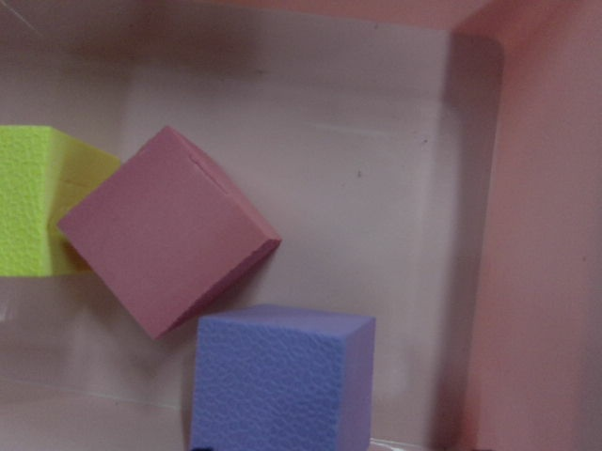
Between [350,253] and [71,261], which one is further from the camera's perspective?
[350,253]

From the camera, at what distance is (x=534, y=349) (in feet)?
0.564

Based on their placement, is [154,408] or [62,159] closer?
[62,159]

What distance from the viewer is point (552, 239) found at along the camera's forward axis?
17.1 centimetres

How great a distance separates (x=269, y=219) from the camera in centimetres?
23.3

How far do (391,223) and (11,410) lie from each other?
0.208 metres

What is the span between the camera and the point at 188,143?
7.05 inches

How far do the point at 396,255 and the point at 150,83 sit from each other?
0.534ft

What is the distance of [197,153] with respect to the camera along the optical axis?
0.178 m

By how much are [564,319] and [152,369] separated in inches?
7.60

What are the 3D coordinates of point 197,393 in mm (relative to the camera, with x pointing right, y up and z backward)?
(-41, -67, -171)

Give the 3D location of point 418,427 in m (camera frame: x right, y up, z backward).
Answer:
(0.060, -0.105, -0.224)

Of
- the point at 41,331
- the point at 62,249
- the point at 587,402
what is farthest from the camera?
the point at 41,331

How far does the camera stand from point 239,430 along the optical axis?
16.7 cm

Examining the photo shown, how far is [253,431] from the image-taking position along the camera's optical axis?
16.5 cm

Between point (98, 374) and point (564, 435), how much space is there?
8.45 inches

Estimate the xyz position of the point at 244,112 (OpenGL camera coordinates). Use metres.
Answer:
(-0.032, 0.061, -0.236)

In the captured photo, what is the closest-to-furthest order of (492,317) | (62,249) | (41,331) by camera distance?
(62,249)
(492,317)
(41,331)

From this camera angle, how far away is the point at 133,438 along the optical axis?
19.8cm

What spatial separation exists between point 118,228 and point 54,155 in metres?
0.042

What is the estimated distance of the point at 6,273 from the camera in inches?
6.76

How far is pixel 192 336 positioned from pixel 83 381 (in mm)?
63
